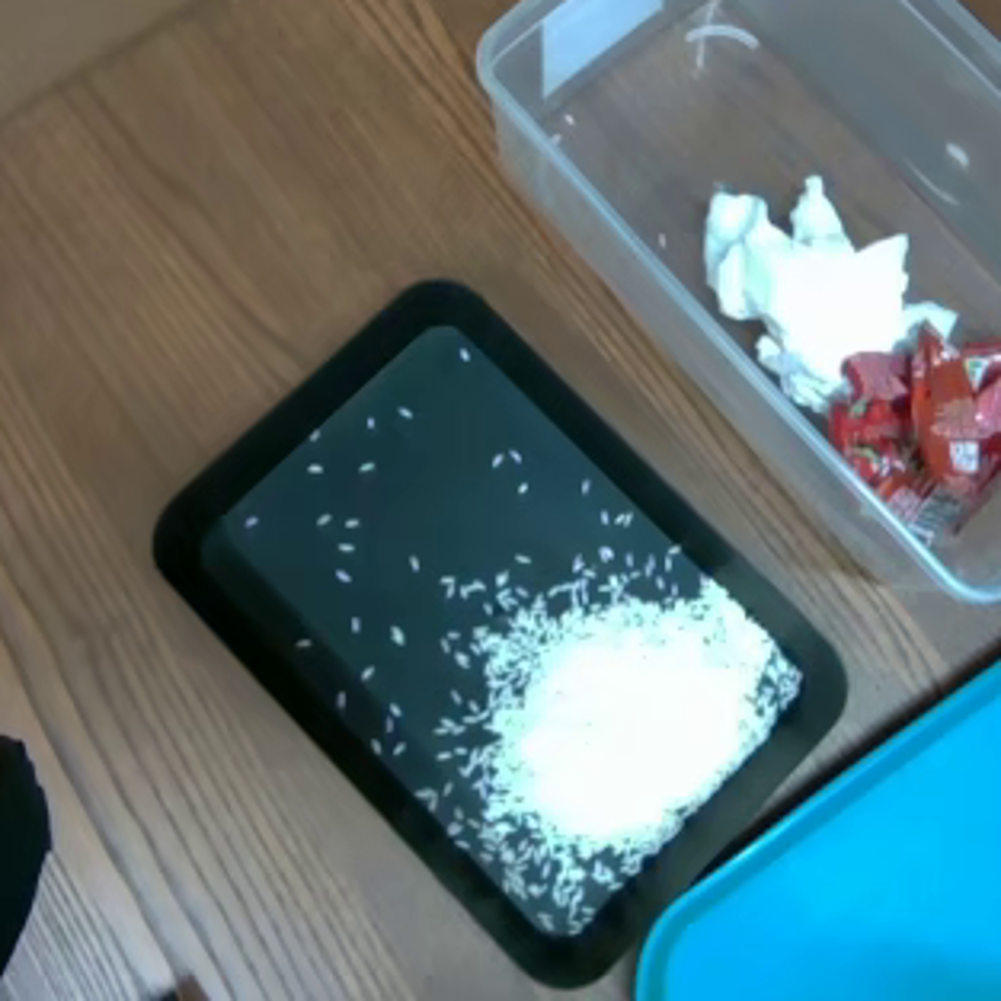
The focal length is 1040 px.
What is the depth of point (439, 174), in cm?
53.5
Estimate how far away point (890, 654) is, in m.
0.488
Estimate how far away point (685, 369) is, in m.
0.514
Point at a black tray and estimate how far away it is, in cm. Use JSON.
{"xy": [439, 404], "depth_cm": 50.5}
